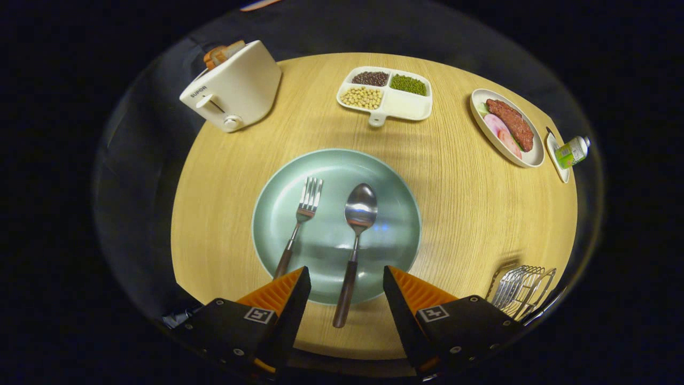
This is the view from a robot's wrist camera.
hey which is further back, the white divided dish at column 406, row 107 or the spot at pixel column 224, row 138
Answer: the spot at pixel column 224, row 138
The white divided dish at column 406, row 107 is how far from the round wooden worktop at column 470, row 214?
Answer: about 0.22 metres
Camera-to-fork at column 302, row 219 range?
Answer: about 0.23 metres
